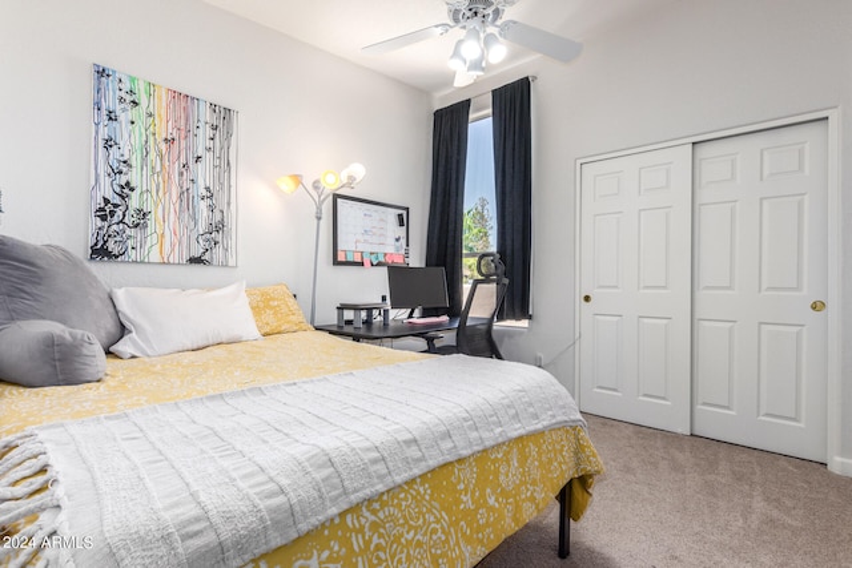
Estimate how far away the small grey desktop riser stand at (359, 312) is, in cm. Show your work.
Opposite edges: (336, 315), (388, 315)
True size ≈ 37.4 cm
Size in the image = 388 − 336 = 52 px
Focal length ≈ 430 px
Depth = focal length × true size ÷ size in the image = 430 × 37.4 ÷ 52 = 309.3 cm
